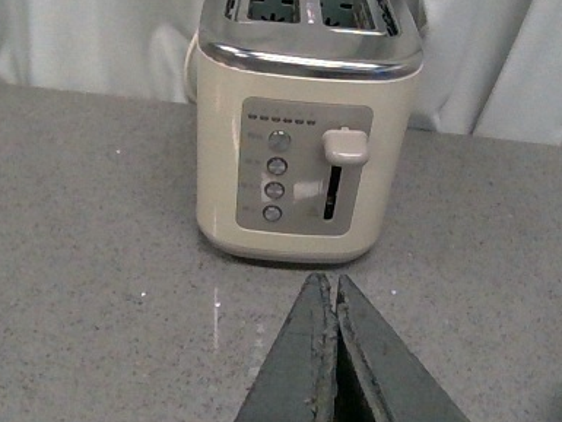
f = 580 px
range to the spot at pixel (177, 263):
46.0 cm
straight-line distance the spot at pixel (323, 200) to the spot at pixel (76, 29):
38.8 cm
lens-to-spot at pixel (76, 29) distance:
63.2 cm
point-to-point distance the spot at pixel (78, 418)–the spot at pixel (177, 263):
14.4 cm
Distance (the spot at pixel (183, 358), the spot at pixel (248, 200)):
11.6 cm
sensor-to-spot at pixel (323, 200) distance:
41.4 cm
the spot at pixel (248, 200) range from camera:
41.4 cm
